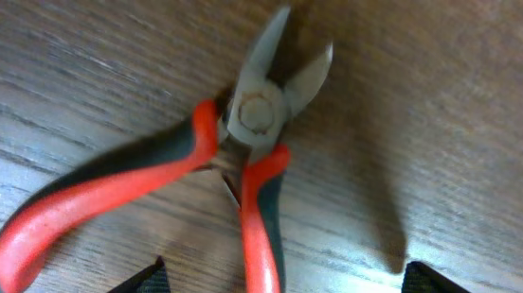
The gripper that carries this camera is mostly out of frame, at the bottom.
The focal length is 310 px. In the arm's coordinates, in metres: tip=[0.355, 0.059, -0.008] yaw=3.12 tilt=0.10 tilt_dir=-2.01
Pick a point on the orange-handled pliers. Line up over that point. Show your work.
Orange-handled pliers: pixel (147, 164)
Spot straight below the gripper: (284, 279)
Gap right in the picture ≈ -0.035 m
Gap up in the picture ≈ 0.039 m
Picture right, in the arm's axes = (cos(yaw), sin(yaw)) = (cos(3.12), sin(3.12)) = (-1.000, 0.022)
Picture up, in the arm's axes = (-sin(yaw), cos(yaw)) = (-0.022, -1.000)
Move = gap right × picture right + gap up × picture up = -0.035 × (-1.000, 0.022) + 0.039 × (-0.022, -1.000) = (0.034, -0.040) m
New position = tip + move = (0.355, 0.059) + (0.034, -0.040) = (0.389, 0.019) m
Length of the move = √(0.034² + (-0.040)²) = 0.052 m
Lined up already (within 0.02 m)? 0.052 ≥ 0.02, so no
